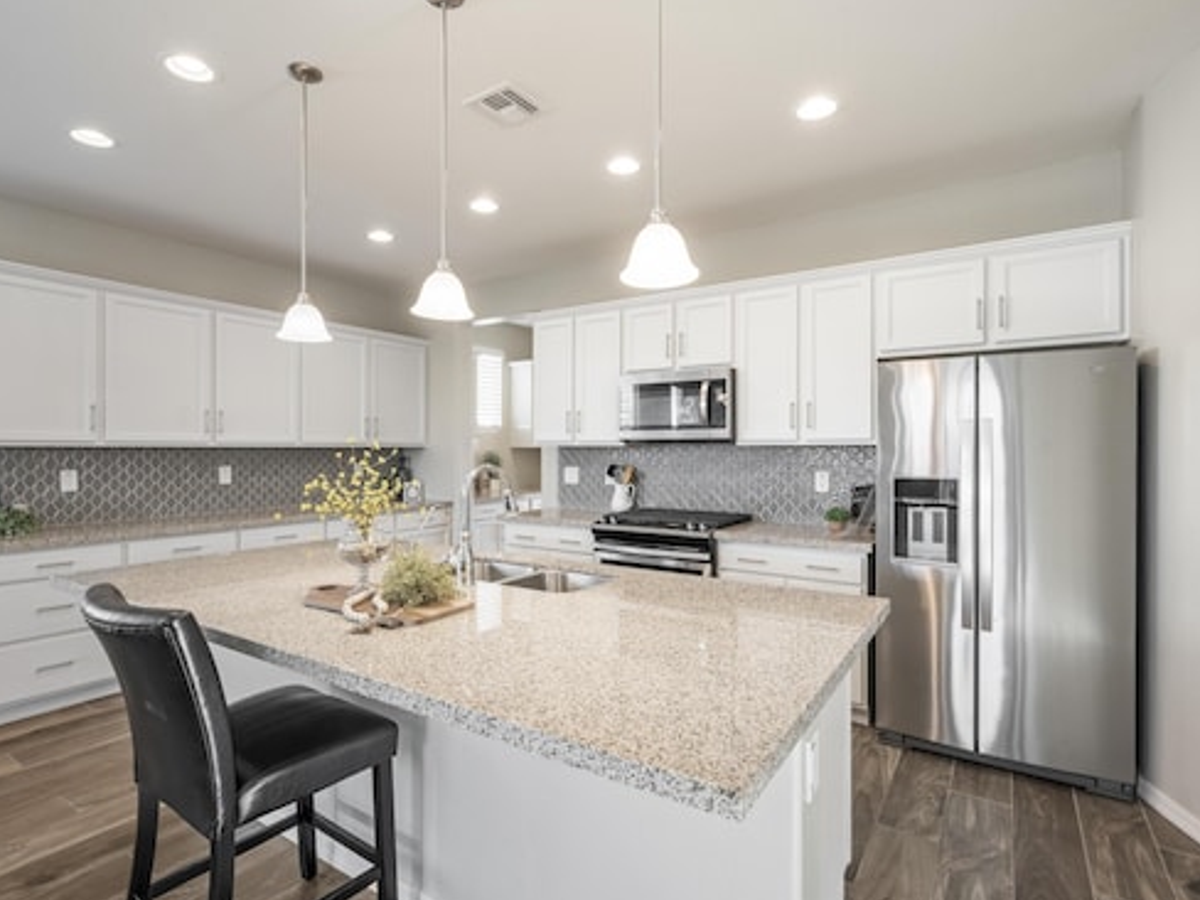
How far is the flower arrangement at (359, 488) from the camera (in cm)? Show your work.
Edge pixels: (301, 492), (404, 492)
Real size ≈ 31.3 cm
Size in the image = 404 − 301 = 103 px
Focal length ≈ 650 px
Distance = focal length × real size / size in the image = 650 × 31.3 / 103 = 197.5 cm
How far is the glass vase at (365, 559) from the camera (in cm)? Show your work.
Edge pixels: (362, 528), (362, 589)
Real size ≈ 18.1 cm
Size in the image = 589 − 528 = 61 px
Distance = focal length × real size / size in the image = 650 × 18.1 / 61 = 192.9 cm
